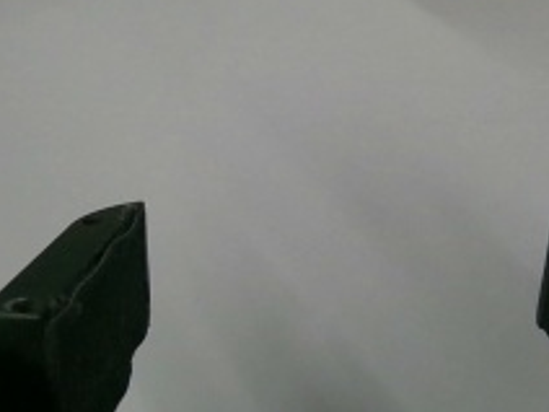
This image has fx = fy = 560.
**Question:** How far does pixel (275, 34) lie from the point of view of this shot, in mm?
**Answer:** 224

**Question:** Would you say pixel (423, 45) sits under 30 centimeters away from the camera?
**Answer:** yes

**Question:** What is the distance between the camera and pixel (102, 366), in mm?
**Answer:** 79

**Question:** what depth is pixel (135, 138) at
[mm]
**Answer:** 200

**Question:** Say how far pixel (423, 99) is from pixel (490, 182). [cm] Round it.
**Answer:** 4

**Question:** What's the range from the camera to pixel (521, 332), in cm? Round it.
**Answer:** 15

